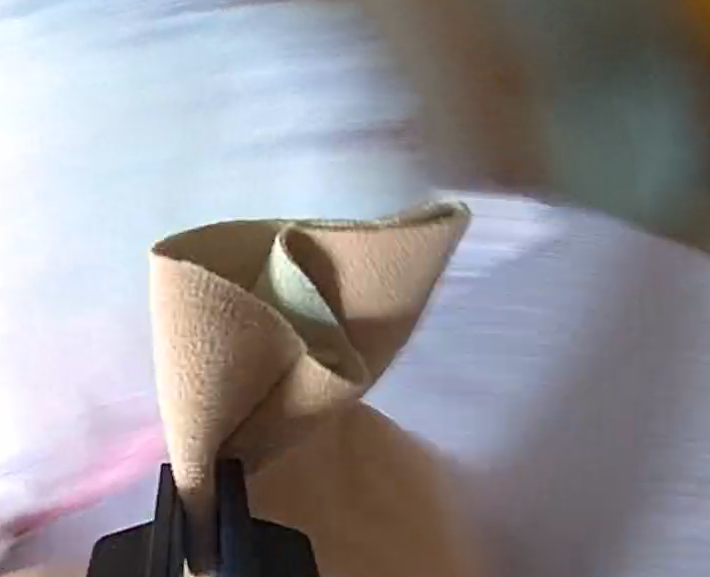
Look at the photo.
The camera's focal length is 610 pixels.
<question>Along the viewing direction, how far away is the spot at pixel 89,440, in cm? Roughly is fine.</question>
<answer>34 centimeters</answer>
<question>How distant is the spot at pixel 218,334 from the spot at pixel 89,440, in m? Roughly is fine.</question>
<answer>0.29 meters</answer>
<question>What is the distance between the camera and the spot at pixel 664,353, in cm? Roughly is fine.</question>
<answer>30 centimeters</answer>
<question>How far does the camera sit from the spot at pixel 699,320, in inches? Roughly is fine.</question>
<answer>12 inches</answer>
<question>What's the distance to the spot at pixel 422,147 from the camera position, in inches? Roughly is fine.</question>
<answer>14 inches</answer>
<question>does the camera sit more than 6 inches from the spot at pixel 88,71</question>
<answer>Yes</answer>
